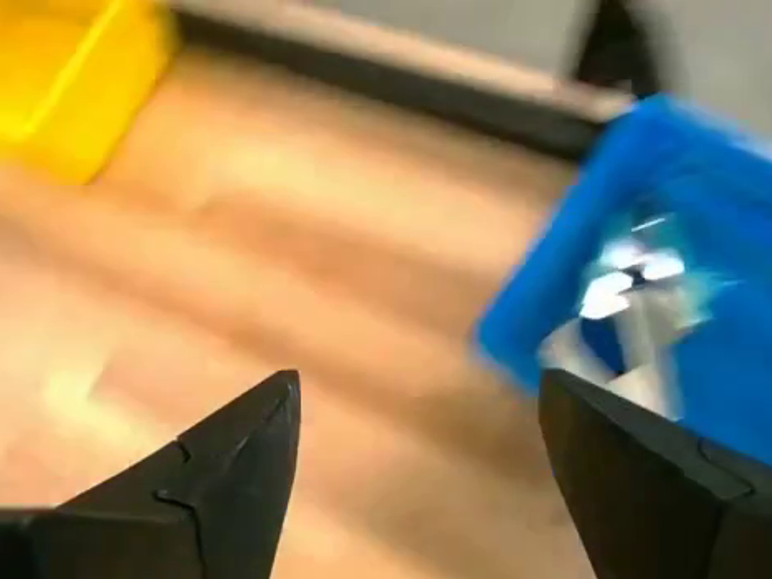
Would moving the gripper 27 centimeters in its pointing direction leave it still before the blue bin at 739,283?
no
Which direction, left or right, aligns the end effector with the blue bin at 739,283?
right
